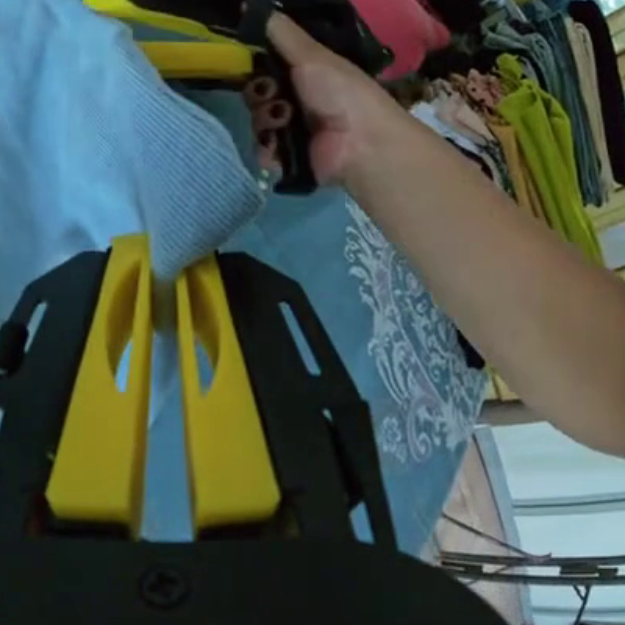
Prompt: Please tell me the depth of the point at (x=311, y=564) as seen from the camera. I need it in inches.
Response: 2.2 in

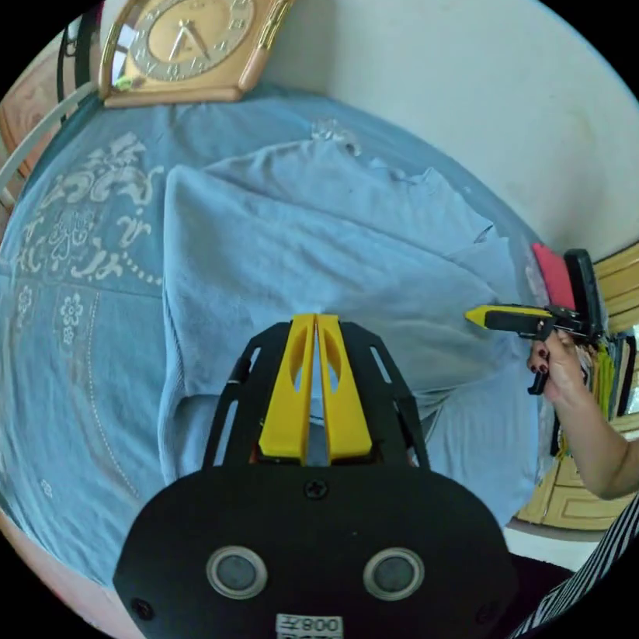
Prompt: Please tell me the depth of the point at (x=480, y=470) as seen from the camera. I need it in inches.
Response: 13.7 in

